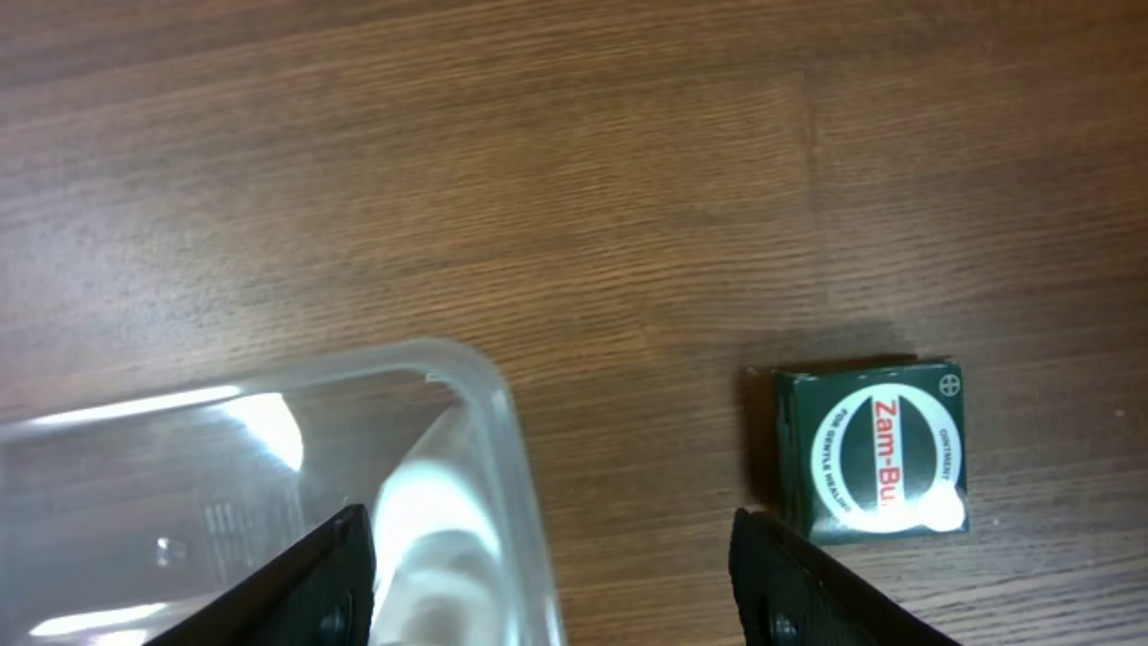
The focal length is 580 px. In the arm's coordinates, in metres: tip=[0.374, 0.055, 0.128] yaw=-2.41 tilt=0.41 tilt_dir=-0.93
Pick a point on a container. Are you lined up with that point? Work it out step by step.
Container: at (165, 487)
Where the gripper would land: (556, 402)
Gap right in the picture ≈ -0.157 m
Gap up in the picture ≈ -0.035 m
Picture right, in the arm's axes = (cos(yaw), sin(yaw)) = (cos(-2.41), sin(-2.41)) = (-0.744, -0.668)
Picture up, in the arm's axes = (-sin(yaw), cos(yaw)) = (0.668, -0.744)
Move = gap right * picture right + gap up * picture up = -0.157 * (-0.744, -0.668) + (-0.035) * (0.668, -0.744) = (0.093, 0.131) m
Target = tip + move = (0.374, 0.055) + (0.093, 0.131) = (0.467, 0.186) m
Length of the move = sqrt(0.093^2 + 0.131^2) = 0.161 m
Lined up (within 0.02 m)? 0.161 >= 0.02, so no
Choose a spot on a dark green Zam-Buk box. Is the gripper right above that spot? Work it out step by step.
Dark green Zam-Buk box: at (870, 422)
Where the gripper would land: (556, 402)
Gap right in the picture ≈ 0.113 m
Gap up in the picture ≈ -0.002 m
Picture right, in the arm's axes = (cos(yaw), sin(yaw)) = (cos(-2.41), sin(-2.41)) = (-0.744, -0.668)
Picture up, in the arm's axes = (-sin(yaw), cos(yaw)) = (0.668, -0.744)
Move = gap right * picture right + gap up * picture up = 0.113 * (-0.744, -0.668) + (-0.002) * (0.668, -0.744) = (-0.085, -0.074) m
Target = tip + move = (0.374, 0.055) + (-0.085, -0.074) = (0.289, -0.019) m
Length of the move = sqrt((-0.085)^2 + (-0.074)^2) = 0.113 m
Lined up (within 0.02 m)? 0.113 >= 0.02, so no
